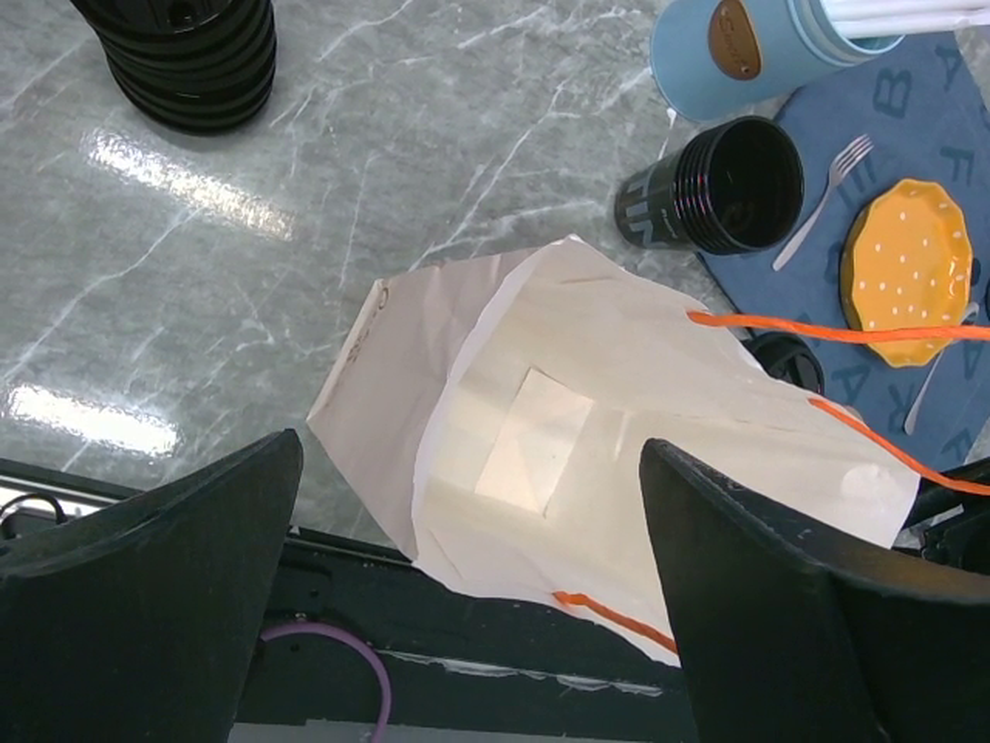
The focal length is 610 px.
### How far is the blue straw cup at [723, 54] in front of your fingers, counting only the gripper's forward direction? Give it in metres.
roughly 0.388 metres

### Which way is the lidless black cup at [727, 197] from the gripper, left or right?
right

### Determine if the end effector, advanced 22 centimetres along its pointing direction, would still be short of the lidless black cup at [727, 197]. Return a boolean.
true

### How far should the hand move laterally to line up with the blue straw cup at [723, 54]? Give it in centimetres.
right: 17.2 centimetres

